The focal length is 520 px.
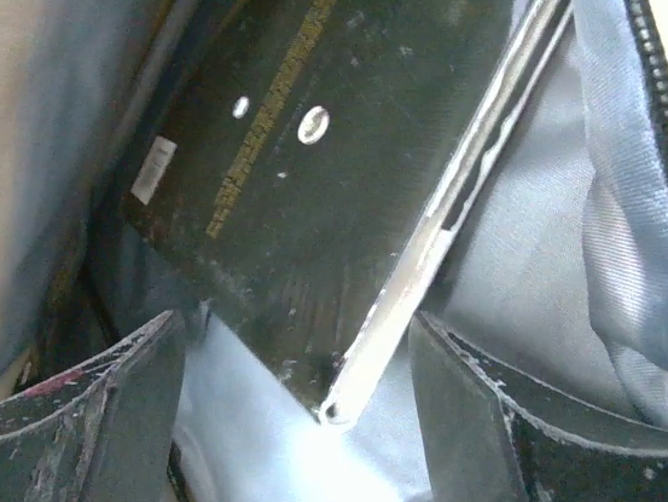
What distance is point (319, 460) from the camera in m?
0.184

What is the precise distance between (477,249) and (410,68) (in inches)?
2.22

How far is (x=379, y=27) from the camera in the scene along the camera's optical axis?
166 mm

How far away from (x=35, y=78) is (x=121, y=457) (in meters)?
0.121

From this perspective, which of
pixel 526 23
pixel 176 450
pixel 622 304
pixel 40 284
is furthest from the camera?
pixel 176 450

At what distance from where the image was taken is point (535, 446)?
0.069 metres

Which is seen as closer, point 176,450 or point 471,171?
point 471,171

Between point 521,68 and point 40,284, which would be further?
point 40,284

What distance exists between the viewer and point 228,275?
189 mm

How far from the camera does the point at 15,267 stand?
0.601 feet

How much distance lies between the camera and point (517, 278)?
0.465 feet

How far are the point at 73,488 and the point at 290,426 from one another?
0.130 meters

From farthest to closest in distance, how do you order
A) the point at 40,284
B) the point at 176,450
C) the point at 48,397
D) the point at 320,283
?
the point at 176,450
the point at 40,284
the point at 320,283
the point at 48,397

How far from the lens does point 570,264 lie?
0.133 meters

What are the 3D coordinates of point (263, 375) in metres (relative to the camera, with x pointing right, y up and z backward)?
(-0.029, -0.051, -0.213)

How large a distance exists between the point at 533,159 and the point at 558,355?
0.172 feet

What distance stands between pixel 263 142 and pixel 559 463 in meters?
0.157

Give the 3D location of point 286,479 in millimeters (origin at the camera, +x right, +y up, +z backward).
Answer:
(-18, -85, -193)

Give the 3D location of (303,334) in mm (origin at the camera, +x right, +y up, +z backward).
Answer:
(-9, -25, -157)

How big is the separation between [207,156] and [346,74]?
3.14 inches

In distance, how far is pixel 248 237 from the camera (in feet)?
0.616

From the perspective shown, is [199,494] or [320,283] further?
[199,494]

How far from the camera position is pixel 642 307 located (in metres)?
0.103
